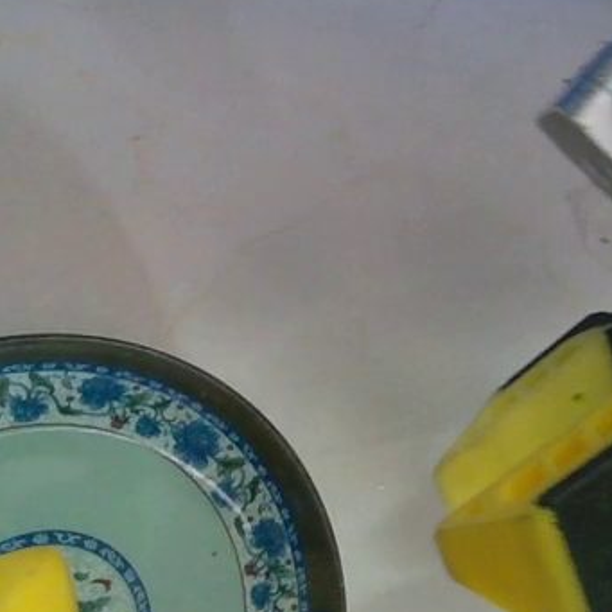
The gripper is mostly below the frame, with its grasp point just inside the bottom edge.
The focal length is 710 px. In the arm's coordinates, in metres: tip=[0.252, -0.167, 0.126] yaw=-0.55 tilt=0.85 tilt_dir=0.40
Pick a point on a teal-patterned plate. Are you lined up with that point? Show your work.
Teal-patterned plate: at (166, 523)
Spot straight below the gripper: (129, 530)
Offset right in the image ≈ 0.008 m
Offset up in the image ≈ 0.002 m
Image right, in the arm's axes = (cos(yaw), sin(yaw)) = (cos(-0.55), sin(-0.55)) = (0.853, -0.523)
Image up, in the arm's axes = (-sin(yaw), cos(yaw)) = (0.523, 0.853)
Move = offset right * image right + offset up * image up = 0.008 * (0.853, -0.523) + 0.002 * (0.523, 0.853) = (0.008, -0.002) m
New position = tip + move = (0.252, -0.167) + (0.008, -0.002) = (0.260, -0.169) m
Distance to move = sqrt(0.008^2 + (-0.002)^2) = 0.008 m
Lined up (within 0.02 m)? 0.008 < 0.02, so yes
